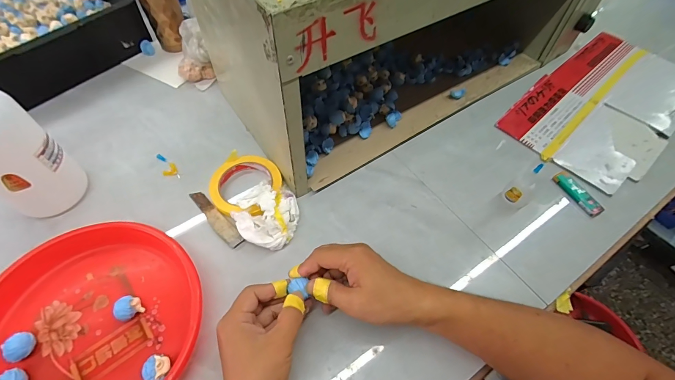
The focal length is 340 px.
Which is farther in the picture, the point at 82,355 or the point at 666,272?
the point at 666,272

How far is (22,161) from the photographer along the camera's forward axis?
16.05 inches

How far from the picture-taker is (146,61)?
2.212 ft

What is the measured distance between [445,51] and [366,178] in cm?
32.9

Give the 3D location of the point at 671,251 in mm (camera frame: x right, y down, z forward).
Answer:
(1113, 206, 1124)

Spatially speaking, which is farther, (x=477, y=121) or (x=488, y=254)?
(x=477, y=121)

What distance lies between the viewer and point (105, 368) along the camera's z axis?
374 millimetres

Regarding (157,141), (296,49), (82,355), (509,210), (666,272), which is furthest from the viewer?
(666,272)

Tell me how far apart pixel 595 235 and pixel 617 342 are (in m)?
0.175

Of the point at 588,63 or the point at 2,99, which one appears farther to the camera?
the point at 588,63

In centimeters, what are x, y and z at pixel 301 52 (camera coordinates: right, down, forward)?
(-3.5, -13.1, 32.3)

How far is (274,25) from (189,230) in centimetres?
30.7

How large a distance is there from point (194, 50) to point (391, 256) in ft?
1.626

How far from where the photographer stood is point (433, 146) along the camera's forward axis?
557mm

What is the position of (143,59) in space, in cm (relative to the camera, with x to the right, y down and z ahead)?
(-39.0, -26.3, 67.8)

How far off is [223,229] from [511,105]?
0.535m

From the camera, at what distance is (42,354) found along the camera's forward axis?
1.251 ft

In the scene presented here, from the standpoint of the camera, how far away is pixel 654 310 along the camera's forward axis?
1105 millimetres

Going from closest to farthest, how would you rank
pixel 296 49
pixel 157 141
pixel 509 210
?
pixel 296 49, pixel 509 210, pixel 157 141

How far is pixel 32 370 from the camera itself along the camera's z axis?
36.9cm

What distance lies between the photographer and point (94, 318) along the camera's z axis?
40.4 cm

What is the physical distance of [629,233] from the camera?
48.2cm

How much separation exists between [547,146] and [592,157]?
0.066 m
